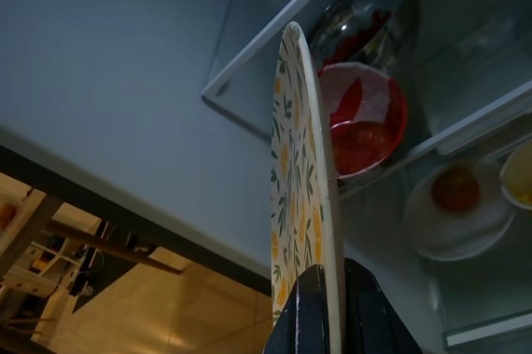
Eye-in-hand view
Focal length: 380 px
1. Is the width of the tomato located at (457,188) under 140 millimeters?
yes
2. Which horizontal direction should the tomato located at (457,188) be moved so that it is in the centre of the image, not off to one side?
left
